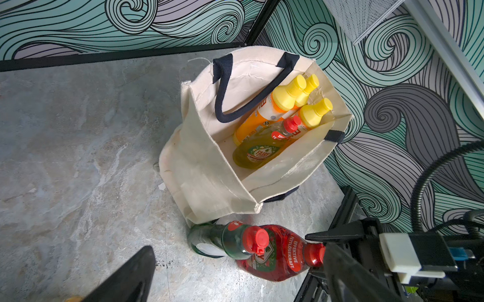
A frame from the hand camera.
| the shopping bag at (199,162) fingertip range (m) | 0.136 |
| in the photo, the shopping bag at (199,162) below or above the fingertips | above |
